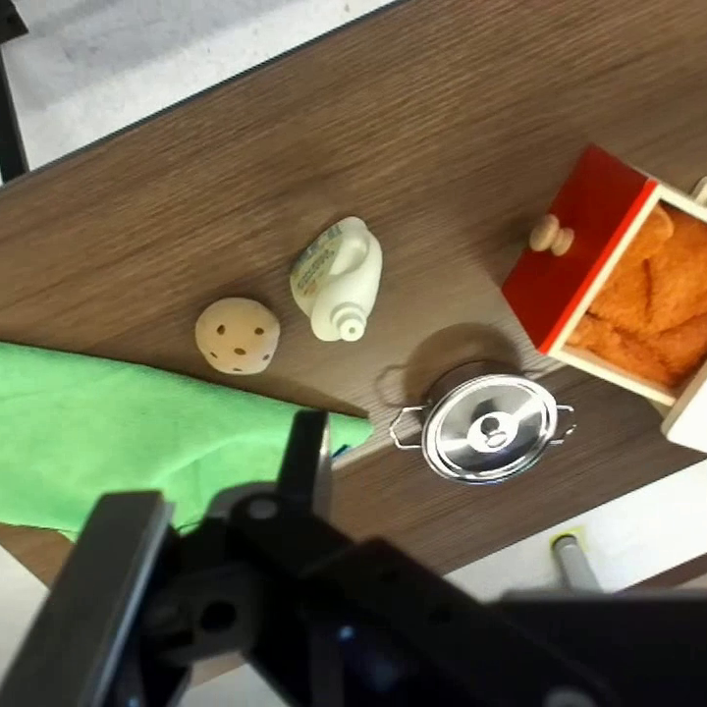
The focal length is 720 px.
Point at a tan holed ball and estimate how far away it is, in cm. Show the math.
Pixel: (238, 336)
Edge pixels: (194, 336), (279, 336)
Size in the image = 279 - 194 = 85 px
Physical size ≈ 5.2 cm
Distance from the camera = focal length × physical size / size in the image = 720 × 5.2 / 85 = 44.0 cm
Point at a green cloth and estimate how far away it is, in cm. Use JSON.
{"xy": [74, 421], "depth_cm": 47.3}
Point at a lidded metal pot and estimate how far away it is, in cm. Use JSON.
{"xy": [492, 430], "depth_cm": 52.1}
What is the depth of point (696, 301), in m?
0.427
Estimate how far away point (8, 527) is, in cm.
52.5
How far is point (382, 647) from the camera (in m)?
0.084
